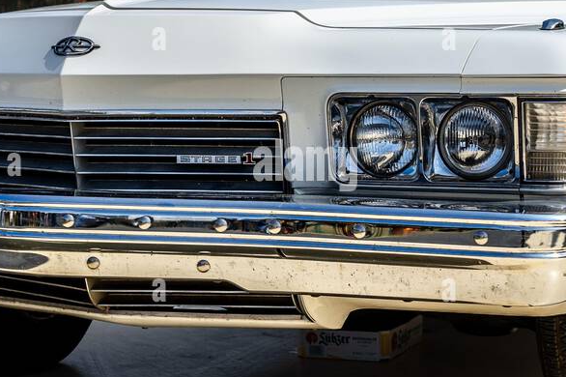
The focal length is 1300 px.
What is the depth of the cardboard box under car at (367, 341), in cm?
385.7
